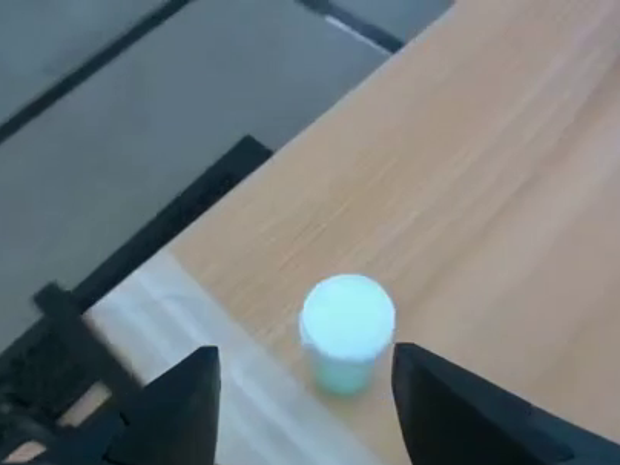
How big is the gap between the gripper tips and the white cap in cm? 3.6 cm.
